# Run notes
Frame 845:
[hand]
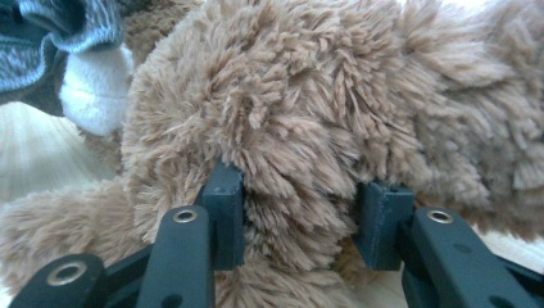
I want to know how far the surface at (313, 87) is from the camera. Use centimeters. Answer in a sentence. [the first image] The surface at (313, 87) appears at a camera distance of 7.8 centimetres.
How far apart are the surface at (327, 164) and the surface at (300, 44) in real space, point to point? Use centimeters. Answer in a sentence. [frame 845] Taking depth into account, the surface at (327, 164) and the surface at (300, 44) are 3.5 centimetres apart.
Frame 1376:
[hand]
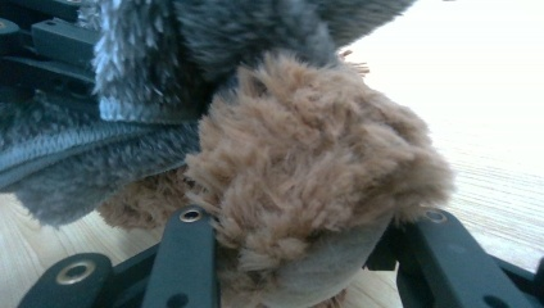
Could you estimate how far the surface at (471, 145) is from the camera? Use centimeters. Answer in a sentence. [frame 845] The camera is separated from the surface at (471, 145) by 7.2 centimetres.
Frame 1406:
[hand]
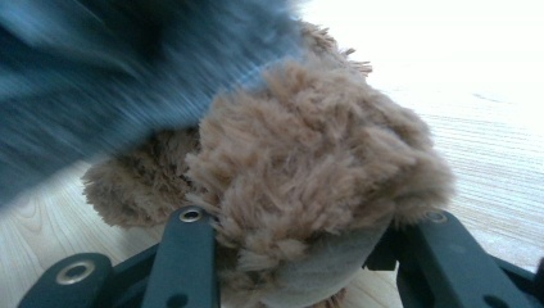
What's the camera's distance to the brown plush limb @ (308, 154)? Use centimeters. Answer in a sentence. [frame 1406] Relative to the camera, the brown plush limb @ (308, 154) sits at a depth of 6.8 centimetres.
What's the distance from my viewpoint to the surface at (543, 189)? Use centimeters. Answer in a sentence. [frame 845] Relative to the camera, the surface at (543, 189) sits at a depth of 7.0 centimetres.
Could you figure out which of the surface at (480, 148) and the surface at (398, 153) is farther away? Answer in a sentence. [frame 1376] Out of the surface at (480, 148) and the surface at (398, 153), the one further from the camera is the surface at (480, 148).
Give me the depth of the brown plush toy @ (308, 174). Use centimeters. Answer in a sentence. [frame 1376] The estimated depth of the brown plush toy @ (308, 174) from the camera is 6.5 centimetres.
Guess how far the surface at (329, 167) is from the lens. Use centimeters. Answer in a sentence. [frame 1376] The surface at (329, 167) sits 6.4 centimetres from the camera.
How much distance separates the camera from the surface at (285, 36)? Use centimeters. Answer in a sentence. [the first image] In camera coordinates, the surface at (285, 36) has a depth of 7.9 centimetres.
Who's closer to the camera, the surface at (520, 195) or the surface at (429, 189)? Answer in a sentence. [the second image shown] The nearer to the camera, of the surface at (520, 195) and the surface at (429, 189), is the surface at (429, 189).
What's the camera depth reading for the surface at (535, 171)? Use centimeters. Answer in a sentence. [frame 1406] From the look of it, the surface at (535, 171) is 13.0 centimetres from the camera.
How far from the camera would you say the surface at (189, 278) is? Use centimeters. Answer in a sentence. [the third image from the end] The estimated depth of the surface at (189, 278) from the camera is 4.9 centimetres.
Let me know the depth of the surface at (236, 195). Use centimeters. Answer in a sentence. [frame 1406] The photo places the surface at (236, 195) at a depth of 6.9 centimetres.
